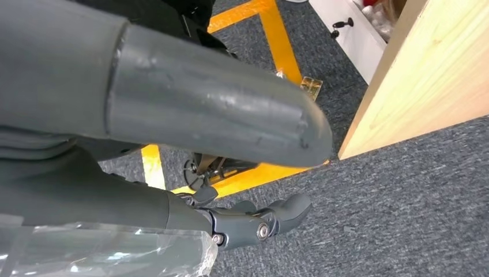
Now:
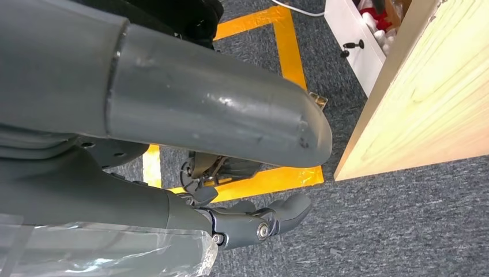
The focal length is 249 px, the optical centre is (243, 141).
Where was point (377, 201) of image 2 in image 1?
[383, 174]
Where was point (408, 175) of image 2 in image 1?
[410, 145]
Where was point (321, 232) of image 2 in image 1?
[332, 212]
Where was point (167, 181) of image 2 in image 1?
[171, 182]
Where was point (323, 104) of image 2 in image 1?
[319, 86]
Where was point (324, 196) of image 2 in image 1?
[331, 176]
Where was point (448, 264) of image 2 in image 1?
[459, 225]
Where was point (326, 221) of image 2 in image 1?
[336, 200]
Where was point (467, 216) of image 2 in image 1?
[472, 177]
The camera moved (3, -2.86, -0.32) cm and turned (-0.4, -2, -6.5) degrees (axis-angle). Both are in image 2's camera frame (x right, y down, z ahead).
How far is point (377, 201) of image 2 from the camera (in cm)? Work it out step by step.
In image 1: (383, 174)
Lens distortion: small
Corrected for the turn = (383, 174) rotated by (0.4, 2, 6.5) degrees = (390, 189)
Shift in x = 390 - 377 = 13 px
Pixels from centre = 390 - 243 = 147 px
Depth = (focal length * move right - pixels from centre * move ahead) / shift = (249 * 3 - 147 * (-0.32)) / 13 = (747 - (-47.04)) / 13 = 794.04 / 13 = 61.1 cm
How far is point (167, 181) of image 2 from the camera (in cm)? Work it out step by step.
In image 1: (171, 182)
Lens distortion: small
Corrected for the turn = (171, 182) rotated by (0.4, 2, 6.5) degrees = (176, 172)
Shift in x = 176 - 167 = 9 px, too small to triangulate
Depth by eye ~ 78.4 cm
